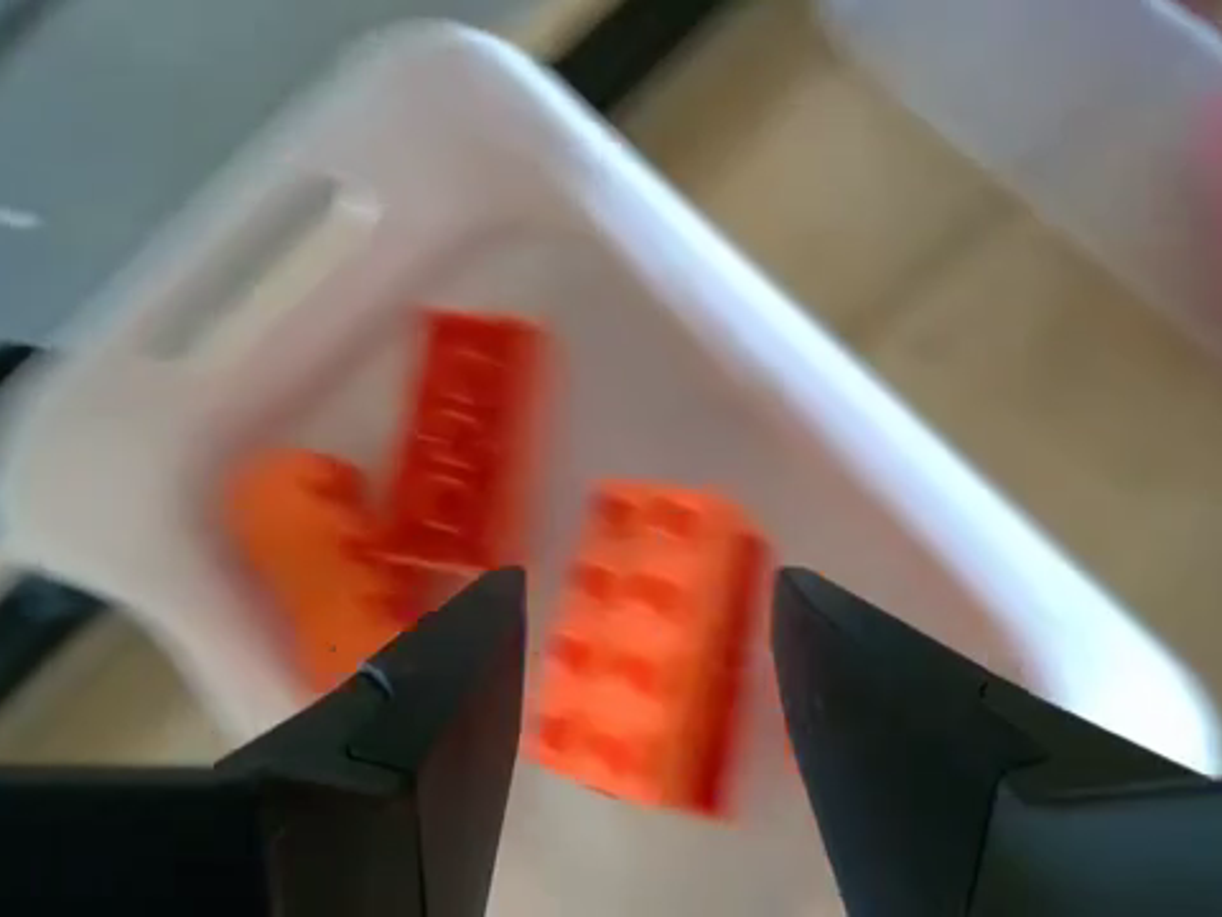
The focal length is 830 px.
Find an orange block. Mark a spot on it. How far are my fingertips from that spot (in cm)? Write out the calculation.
Where the fingertips would meet: pixel (662, 610), depth ≈ 11.0 cm
Orange block: pixel (645, 650), depth ≈ 16.7 cm
Forward = object depth − fingertip depth = 16.7 − 11.0 = 5.7 cm
Right of the fingertips ≈ 0.2 cm
Down from the fingertips ≈ 1.8 cm
Total distance = √(forward² + right² + down²) = √(5.7² + 0.2² + 1.8²) = 6.0 cm
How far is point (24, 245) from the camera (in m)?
0.27
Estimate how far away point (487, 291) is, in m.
0.23
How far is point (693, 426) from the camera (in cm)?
21.7
